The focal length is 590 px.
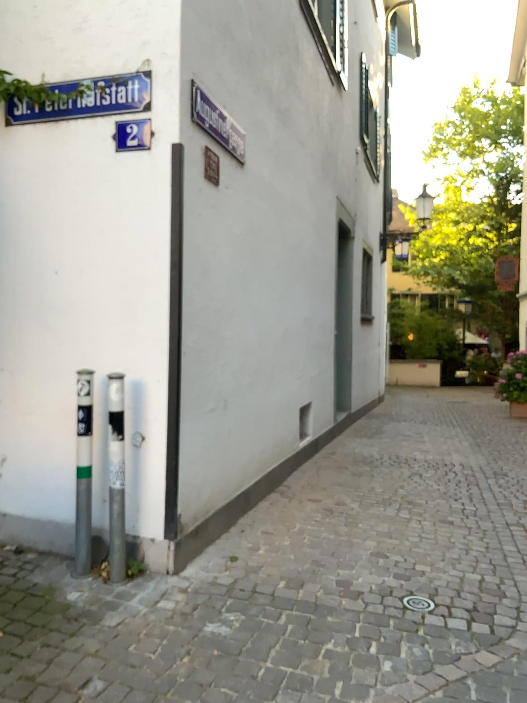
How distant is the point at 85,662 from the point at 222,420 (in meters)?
1.71

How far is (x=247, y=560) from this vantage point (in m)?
3.19

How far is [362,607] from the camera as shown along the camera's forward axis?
2723 millimetres

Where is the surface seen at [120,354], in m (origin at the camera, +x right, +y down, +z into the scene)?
(-0.74, 0.05, 3.10)

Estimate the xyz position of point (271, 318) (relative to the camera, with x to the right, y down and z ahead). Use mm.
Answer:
(76, -203, 4773)

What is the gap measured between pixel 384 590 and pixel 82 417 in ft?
5.82

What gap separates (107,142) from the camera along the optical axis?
311 centimetres

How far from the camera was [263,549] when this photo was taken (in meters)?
3.37

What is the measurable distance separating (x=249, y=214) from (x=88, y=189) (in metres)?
1.33

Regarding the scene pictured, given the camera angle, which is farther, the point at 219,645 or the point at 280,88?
the point at 280,88

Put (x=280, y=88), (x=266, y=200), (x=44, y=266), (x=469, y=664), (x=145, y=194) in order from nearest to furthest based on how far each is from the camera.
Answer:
1. (x=469, y=664)
2. (x=145, y=194)
3. (x=44, y=266)
4. (x=266, y=200)
5. (x=280, y=88)

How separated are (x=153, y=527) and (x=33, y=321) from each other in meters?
1.30

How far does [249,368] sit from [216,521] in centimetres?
111

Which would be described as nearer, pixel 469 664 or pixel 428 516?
pixel 469 664

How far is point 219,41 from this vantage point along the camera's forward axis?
11.8 ft

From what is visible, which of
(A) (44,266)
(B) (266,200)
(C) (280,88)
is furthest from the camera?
(C) (280,88)

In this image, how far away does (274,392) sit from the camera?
4891mm

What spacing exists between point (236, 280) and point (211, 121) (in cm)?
101

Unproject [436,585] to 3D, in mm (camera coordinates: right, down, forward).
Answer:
(885, 1225, 3008)

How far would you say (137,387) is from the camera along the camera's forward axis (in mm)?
3064

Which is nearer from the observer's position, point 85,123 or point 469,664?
point 469,664

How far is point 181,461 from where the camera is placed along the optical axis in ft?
10.2

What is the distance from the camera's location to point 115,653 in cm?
227
